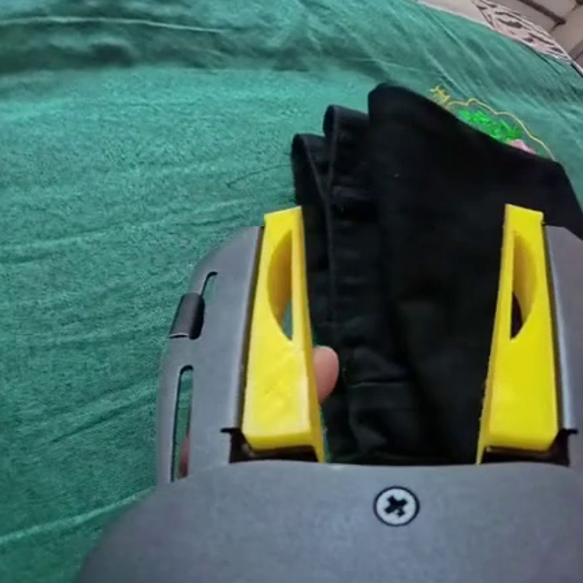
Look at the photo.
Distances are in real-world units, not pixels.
distance the spot at (420, 116) to the spot at (160, 30): 29.4 cm
depth at the spot at (408, 187): 27.6 cm
straight-line distance the spot at (431, 80) to the spot at (213, 85): 35.0 cm
the spot at (100, 203) depth value: 26.7 cm
viewer distance to the spot at (420, 116): 28.9 cm
distance from camera to the spot at (160, 30): 34.2 cm
real distance the spot at (405, 373) to the spot at (100, 203): 24.8 cm
the spot at (431, 80) camera depth: 49.6 cm
